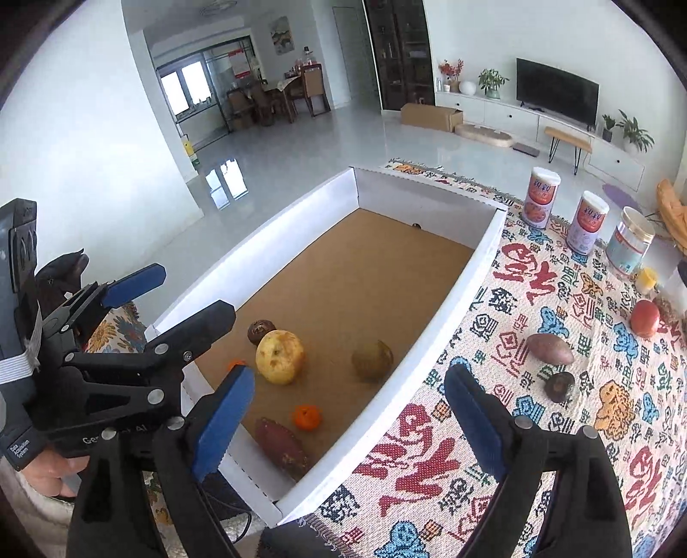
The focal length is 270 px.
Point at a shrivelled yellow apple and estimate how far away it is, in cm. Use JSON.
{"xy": [280, 355], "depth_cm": 30.3}
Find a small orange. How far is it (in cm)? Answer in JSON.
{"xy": [306, 417], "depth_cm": 27.7}
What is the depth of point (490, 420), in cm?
7.2
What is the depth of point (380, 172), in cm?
44.8
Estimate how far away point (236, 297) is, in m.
0.411
